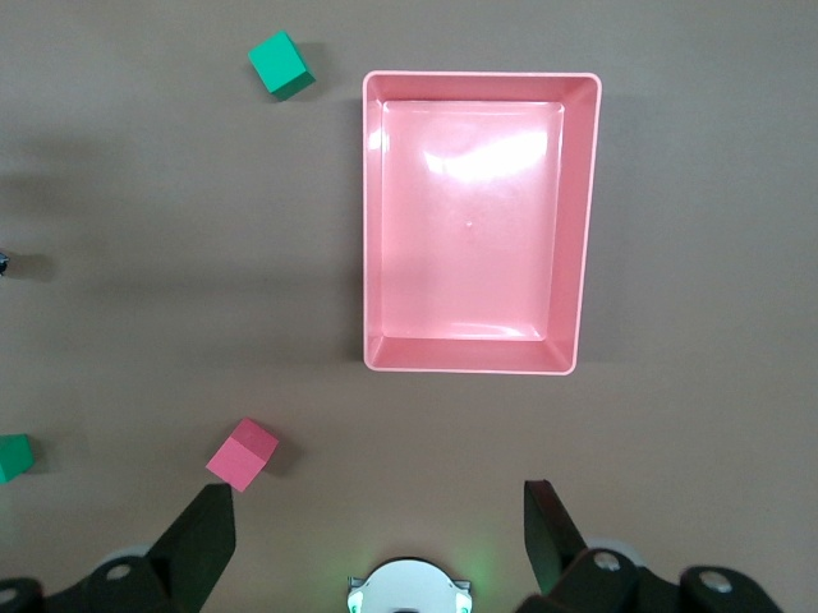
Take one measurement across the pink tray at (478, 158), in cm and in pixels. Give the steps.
True size ≈ 32.7 cm
Edges: (477, 371), (482, 73)
Size in the image = sqrt((482 - 477)^2 + (371 - 73)^2) = 298 px
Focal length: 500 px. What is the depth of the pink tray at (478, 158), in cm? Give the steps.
Depth = focal length * true size / size in the image = 500 * 32.7 / 298 = 54.9 cm
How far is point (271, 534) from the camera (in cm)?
74.5
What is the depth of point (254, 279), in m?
0.653
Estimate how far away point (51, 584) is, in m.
0.784
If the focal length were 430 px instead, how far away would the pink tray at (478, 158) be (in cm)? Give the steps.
Depth = focal length * true size / size in the image = 430 * 32.7 / 298 = 47.2 cm
